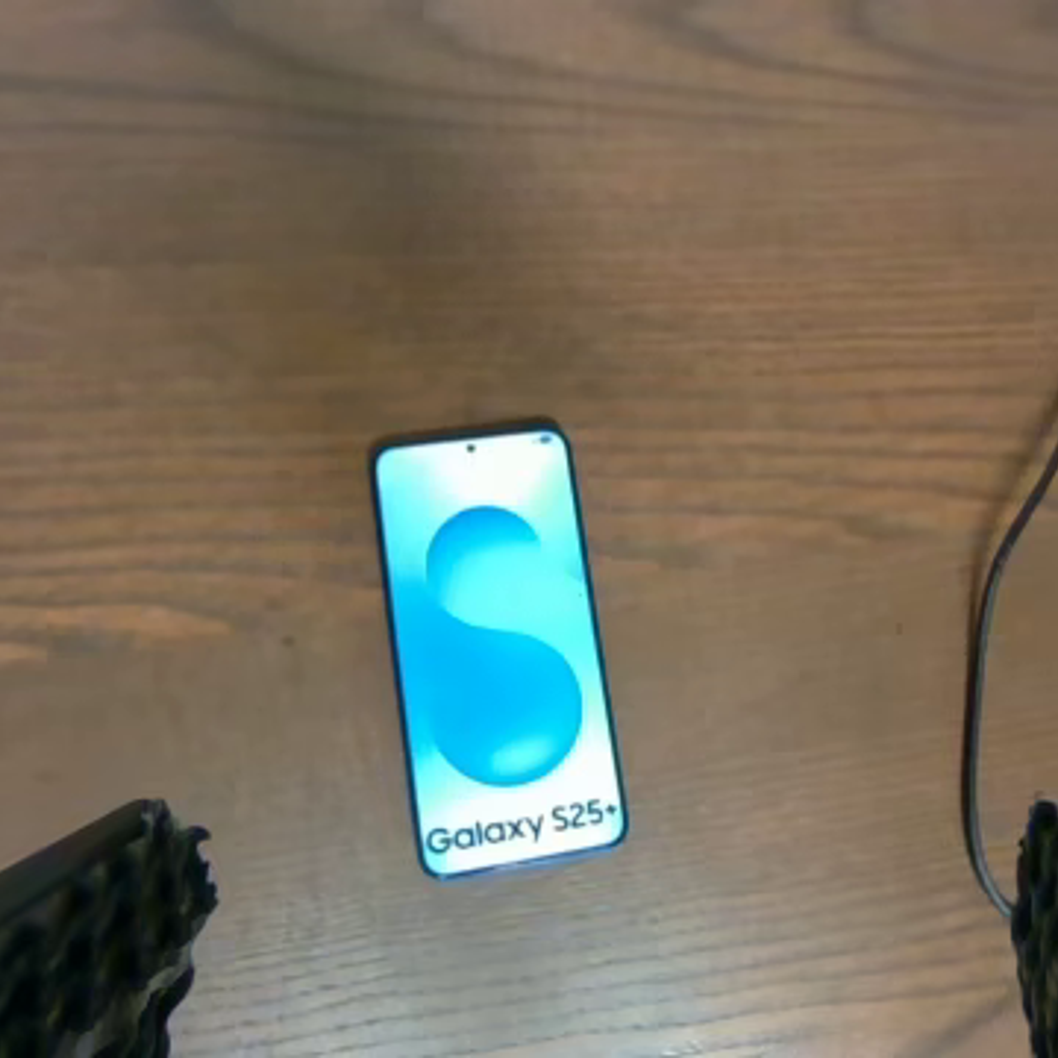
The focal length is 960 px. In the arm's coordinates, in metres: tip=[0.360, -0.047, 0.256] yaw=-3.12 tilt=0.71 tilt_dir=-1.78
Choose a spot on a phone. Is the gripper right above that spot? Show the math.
Phone: pixel (509, 736)
Where the gripper would land: (476, 786)
Offset right in the image ≈ 0.011 m
Offset up in the image ≈ 0.018 m
Image right, in the arm's axes = (cos(yaw), sin(yaw)) = (cos(-3.12), sin(-3.12)) = (-1.000, -0.022)
Image up, in the arm's axes = (-sin(yaw), cos(yaw)) = (0.022, -1.000)
Move = offset right × image right + offset up × image up = 0.011 × (-1.000, -0.022) + 0.018 × (0.022, -1.000) = (-0.011, -0.018) m
Goal = tip + move = (0.360, -0.047) + (-0.011, -0.018) = (0.349, -0.065) m
Length of the move = √((-0.011)² + (-0.018)²) = 0.021 m
Lined up (within 0.02 m)? 0.021 ≥ 0.02, so no
